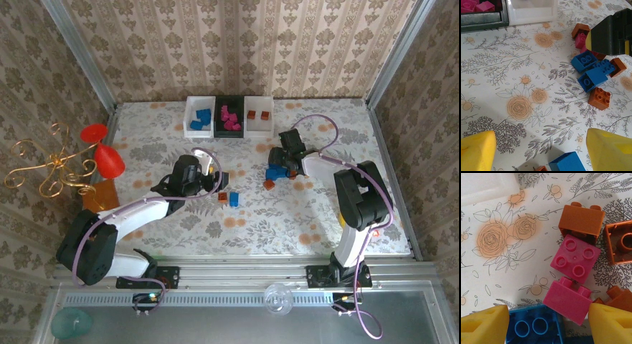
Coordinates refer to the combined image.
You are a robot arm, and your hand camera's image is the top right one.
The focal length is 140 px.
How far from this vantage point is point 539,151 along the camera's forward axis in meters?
0.200

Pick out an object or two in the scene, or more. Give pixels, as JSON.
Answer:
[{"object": "orange brick", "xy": [540, 168]}]

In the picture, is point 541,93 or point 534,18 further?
point 534,18

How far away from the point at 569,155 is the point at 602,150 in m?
0.121

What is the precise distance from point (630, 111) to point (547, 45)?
0.729 ft

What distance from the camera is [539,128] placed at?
8.53 inches

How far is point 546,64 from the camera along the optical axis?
286 millimetres

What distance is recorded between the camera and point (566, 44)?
0.336 meters

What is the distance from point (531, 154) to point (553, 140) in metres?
0.040

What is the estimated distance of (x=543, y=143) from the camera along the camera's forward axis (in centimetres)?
20.7

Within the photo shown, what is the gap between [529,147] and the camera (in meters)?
0.199

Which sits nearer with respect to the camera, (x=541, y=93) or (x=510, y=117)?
(x=510, y=117)

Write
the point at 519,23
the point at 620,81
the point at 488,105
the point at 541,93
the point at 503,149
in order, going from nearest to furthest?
the point at 503,149, the point at 488,105, the point at 541,93, the point at 519,23, the point at 620,81

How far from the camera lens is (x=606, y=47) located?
0.223 m

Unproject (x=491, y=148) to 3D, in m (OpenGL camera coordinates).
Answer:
(-0.035, -0.040, -0.086)

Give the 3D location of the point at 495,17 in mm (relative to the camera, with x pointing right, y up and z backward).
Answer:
(-96, 128, -253)

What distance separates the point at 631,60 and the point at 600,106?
20.6cm

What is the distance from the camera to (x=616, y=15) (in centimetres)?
21.0
